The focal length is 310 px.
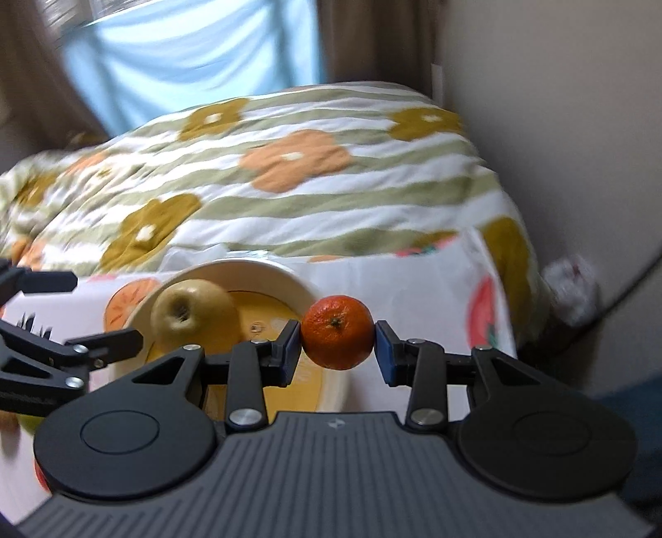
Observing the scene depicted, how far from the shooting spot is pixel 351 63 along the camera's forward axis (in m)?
1.129

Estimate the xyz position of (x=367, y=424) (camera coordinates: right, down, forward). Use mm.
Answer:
(6, 34, 56)

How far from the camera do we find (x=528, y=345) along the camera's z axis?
22.90 inches

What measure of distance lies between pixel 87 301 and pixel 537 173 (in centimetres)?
97.5

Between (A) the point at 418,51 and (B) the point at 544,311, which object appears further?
(A) the point at 418,51

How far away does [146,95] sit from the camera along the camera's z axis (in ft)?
3.924

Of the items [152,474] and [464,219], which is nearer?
[152,474]

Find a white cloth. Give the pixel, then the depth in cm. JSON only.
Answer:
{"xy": [418, 290], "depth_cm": 26.7}

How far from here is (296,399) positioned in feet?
0.680

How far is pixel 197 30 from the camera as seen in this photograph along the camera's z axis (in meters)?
1.030

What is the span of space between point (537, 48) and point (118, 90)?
69.88 inches

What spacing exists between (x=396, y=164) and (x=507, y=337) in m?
0.579

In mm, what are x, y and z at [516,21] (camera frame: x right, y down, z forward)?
(482, -623, 529)

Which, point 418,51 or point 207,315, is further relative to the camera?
point 418,51

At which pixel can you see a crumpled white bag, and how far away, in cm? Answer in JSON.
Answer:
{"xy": [573, 290], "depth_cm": 53.1}

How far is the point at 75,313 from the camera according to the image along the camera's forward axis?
0.909ft

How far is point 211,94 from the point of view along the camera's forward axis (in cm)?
127.9

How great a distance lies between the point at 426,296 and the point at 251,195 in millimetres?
518

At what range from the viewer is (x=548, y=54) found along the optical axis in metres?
0.479
